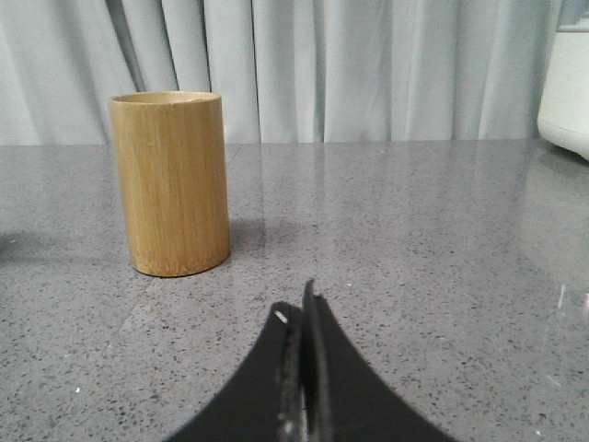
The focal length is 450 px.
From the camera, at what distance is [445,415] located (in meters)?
0.217

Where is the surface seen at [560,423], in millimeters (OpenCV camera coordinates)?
(124, 98, 210)

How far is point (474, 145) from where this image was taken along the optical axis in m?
0.722

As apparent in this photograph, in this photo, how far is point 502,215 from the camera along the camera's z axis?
44.8 centimetres

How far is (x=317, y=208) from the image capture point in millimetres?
481

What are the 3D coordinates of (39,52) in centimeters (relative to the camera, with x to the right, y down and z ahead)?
(-40.1, -25.0, 72.7)

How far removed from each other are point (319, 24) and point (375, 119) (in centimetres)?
17.2

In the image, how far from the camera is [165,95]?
1.218 ft

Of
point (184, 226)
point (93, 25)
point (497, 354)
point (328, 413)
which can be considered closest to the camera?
point (328, 413)

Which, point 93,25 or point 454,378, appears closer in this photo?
point 454,378

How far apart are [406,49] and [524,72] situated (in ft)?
0.609

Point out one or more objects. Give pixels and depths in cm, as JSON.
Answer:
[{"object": "bamboo cylinder", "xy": [171, 181], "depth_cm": 32.1}, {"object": "white appliance", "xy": [567, 77], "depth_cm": 59.3}]

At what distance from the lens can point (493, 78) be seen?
0.708 metres

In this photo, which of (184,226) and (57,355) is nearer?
(57,355)

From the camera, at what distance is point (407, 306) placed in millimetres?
304

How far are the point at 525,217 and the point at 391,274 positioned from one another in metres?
0.186

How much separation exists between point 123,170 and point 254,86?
457 mm

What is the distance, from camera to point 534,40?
2.253ft
